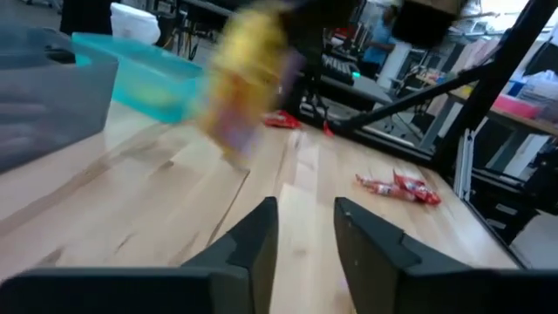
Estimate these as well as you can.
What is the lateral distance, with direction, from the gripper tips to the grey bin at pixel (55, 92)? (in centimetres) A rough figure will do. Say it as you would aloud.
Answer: Twenty centimetres to the left.
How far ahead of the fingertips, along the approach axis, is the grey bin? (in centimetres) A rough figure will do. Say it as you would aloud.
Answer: Fifteen centimetres.
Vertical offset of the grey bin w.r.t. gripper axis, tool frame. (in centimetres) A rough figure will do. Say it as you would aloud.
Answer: Three centimetres up.
